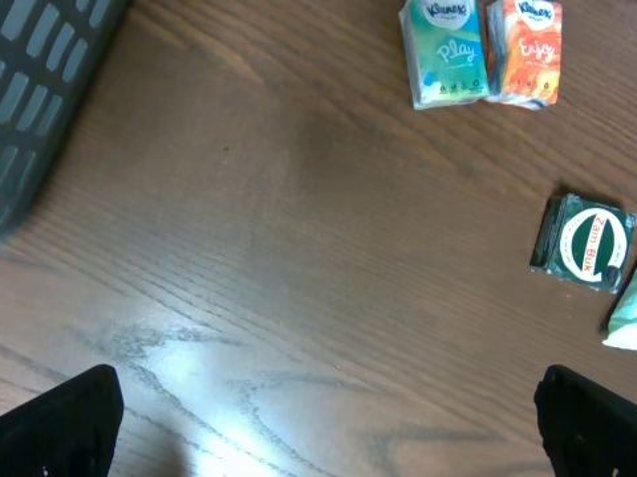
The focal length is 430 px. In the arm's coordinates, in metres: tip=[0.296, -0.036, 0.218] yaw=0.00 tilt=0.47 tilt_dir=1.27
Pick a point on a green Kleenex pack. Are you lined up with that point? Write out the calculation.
Green Kleenex pack: pixel (442, 25)
Spot straight below the gripper: (279, 280)
Error right in the picture ≈ 0.110 m
Error up in the picture ≈ 0.182 m
Picture right, in the arm's axes = (cos(yaw), sin(yaw)) = (cos(0.00), sin(0.00)) = (1.000, 0.000)
Picture up, in the arm's axes = (-sin(yaw), cos(yaw)) = (0.000, 1.000)
Move = error right * picture right + error up * picture up = 0.110 * (1.000, 0.000) + 0.182 * (0.000, 1.000) = (0.110, 0.182) m
Goal = tip + move = (0.296, -0.036) + (0.110, 0.182) = (0.406, 0.146) m
Length of the move = sqrt(0.110^2 + 0.182^2) = 0.213 m
Lined up (within 0.02 m)? 0.213 >= 0.02, so no
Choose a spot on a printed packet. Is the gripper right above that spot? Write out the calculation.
Printed packet: pixel (524, 20)
Spot straight below the gripper: (279, 280)
Error right in the picture ≈ 0.169 m
Error up in the picture ≈ 0.188 m
Picture right, in the arm's axes = (cos(yaw), sin(yaw)) = (cos(0.00), sin(0.00)) = (1.000, 0.000)
Picture up, in the arm's axes = (-sin(yaw), cos(yaw)) = (0.000, 1.000)
Move = error right * picture right + error up * picture up = 0.169 * (1.000, 0.000) + 0.188 * (0.000, 1.000) = (0.169, 0.188) m
Goal = tip + move = (0.296, -0.036) + (0.169, 0.188) = (0.465, 0.152) m
Length of the move = sqrt(0.169^2 + 0.188^2) = 0.253 m
Lined up (within 0.02 m)? 0.253 >= 0.02, so no
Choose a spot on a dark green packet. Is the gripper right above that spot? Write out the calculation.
Dark green packet: pixel (585, 227)
Spot straight below the gripper: (279, 280)
Error right in the picture ≈ 0.228 m
Error up in the picture ≈ 0.042 m
Picture right, in the arm's axes = (cos(yaw), sin(yaw)) = (cos(0.00), sin(0.00)) = (1.000, 0.000)
Picture up, in the arm's axes = (-sin(yaw), cos(yaw)) = (0.000, 1.000)
Move = error right * picture right + error up * picture up = 0.228 * (1.000, 0.000) + 0.042 * (0.000, 1.000) = (0.228, 0.042) m
Goal = tip + move = (0.296, -0.036) + (0.228, 0.042) = (0.524, 0.006) m
Length of the move = sqrt(0.228^2 + 0.042^2) = 0.232 m
Lined up (within 0.02 m)? 0.232 >= 0.02, so no
